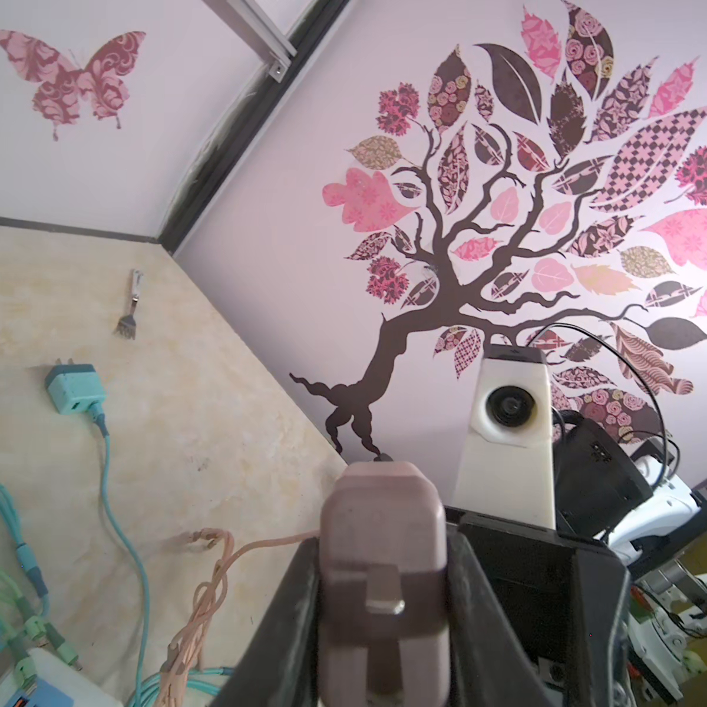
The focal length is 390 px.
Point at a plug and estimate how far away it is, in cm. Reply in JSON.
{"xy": [75, 389], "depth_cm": 41.9}
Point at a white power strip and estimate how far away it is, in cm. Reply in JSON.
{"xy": [55, 686], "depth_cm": 26.0}
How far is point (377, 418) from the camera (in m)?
0.80
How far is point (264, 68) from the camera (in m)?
0.74
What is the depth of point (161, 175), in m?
0.75
